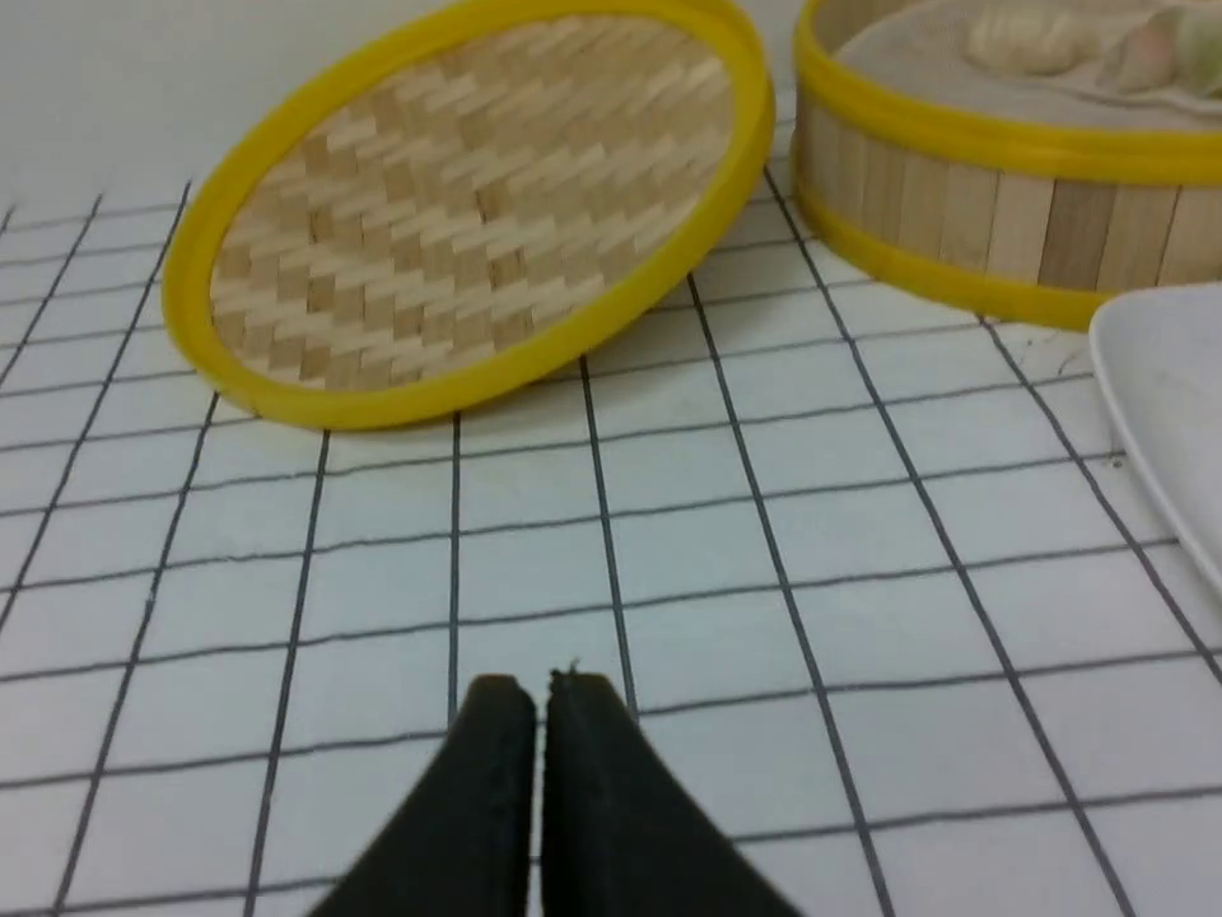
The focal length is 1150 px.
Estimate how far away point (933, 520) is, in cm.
33.6
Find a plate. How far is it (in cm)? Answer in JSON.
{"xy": [1195, 383], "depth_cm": 35.2}
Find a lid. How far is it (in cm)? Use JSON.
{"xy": [470, 209], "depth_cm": 48.4}
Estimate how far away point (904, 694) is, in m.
0.290
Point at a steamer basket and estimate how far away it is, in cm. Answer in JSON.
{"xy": [980, 209], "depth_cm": 39.2}
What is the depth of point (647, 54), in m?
0.477
